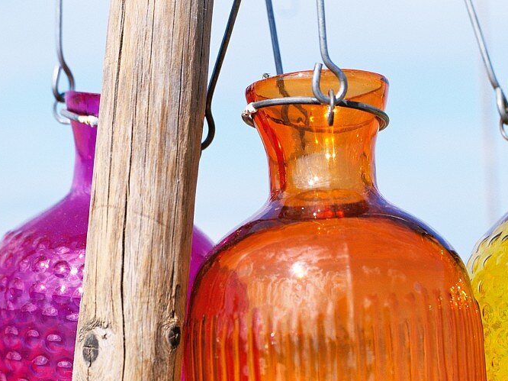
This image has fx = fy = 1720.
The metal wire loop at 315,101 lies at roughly 55.1 cm from the camera.
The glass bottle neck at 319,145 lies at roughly 56.8 cm from the camera.
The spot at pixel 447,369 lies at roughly 55.0 cm from the camera.
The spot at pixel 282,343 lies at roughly 53.9 cm from the camera.
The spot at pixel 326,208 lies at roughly 56.2 cm from the camera.
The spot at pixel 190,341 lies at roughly 56.3 cm from the camera.
